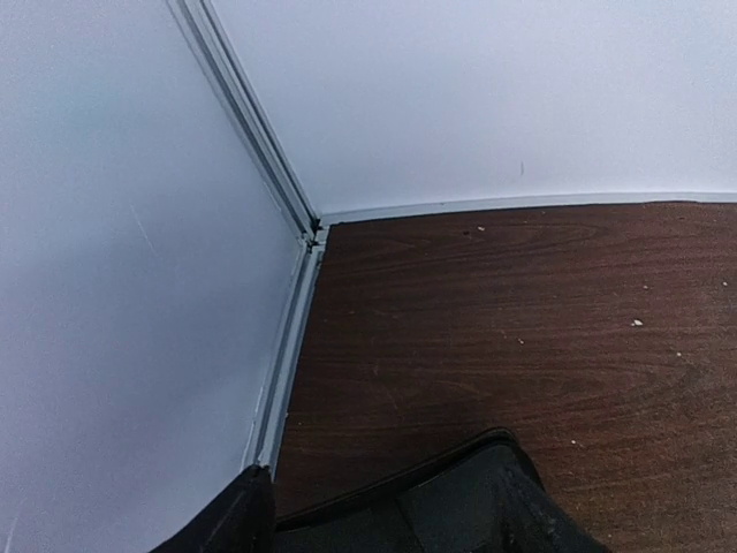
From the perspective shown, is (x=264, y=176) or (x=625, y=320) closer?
(x=625, y=320)

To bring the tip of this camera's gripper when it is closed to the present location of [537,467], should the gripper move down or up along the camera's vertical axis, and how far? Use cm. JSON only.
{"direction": "down", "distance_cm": 9.9}

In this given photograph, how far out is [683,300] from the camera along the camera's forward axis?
0.328 meters

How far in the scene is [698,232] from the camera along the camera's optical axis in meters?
0.367

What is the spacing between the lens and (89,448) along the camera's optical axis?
20.4 cm

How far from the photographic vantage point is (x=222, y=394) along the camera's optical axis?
363 mm

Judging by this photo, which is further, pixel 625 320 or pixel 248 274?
pixel 248 274

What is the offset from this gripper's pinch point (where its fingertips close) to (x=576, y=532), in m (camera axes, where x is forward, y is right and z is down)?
(-0.034, 0.038, -0.005)

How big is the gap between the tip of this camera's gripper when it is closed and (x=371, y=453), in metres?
0.257

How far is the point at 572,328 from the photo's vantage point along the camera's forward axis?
34.9 centimetres

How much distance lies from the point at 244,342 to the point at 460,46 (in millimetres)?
389

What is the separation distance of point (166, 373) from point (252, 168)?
0.882 feet

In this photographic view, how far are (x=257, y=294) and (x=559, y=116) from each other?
0.407 metres

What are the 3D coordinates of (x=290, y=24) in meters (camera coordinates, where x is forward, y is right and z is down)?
(0.331, -0.090, -0.272)

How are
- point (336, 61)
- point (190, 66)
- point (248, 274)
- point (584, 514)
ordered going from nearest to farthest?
point (584, 514)
point (190, 66)
point (336, 61)
point (248, 274)

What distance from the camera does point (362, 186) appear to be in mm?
505

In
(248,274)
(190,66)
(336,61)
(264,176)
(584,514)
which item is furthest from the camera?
(264,176)

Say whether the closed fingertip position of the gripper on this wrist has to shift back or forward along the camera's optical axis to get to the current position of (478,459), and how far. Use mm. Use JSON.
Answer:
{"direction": "forward", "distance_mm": 162}

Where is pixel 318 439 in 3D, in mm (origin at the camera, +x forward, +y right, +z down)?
(351, -57, 145)

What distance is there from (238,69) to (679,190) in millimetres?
584

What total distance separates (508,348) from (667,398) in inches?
6.58

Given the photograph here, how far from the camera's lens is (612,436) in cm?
28.0

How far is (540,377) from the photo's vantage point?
332mm

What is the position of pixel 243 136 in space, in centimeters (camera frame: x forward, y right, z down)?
(42.7, -16.3, -18.3)

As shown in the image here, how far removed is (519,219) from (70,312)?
0.463 metres

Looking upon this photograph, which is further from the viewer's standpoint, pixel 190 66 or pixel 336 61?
pixel 336 61

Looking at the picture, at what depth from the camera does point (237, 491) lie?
0.252ft
